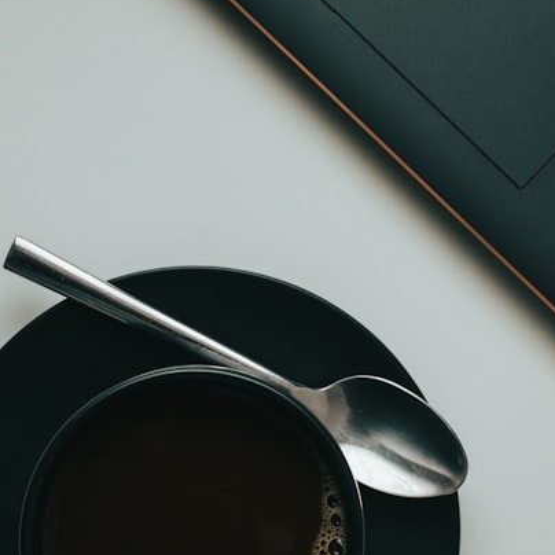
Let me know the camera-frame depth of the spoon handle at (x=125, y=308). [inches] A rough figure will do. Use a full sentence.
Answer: Relative to the camera, the spoon handle at (x=125, y=308) sits at a depth of 15 in.
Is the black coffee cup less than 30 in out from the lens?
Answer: yes
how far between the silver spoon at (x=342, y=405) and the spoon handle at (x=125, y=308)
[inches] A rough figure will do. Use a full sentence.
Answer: The direct distance between the silver spoon at (x=342, y=405) and the spoon handle at (x=125, y=308) works out to 3 in.
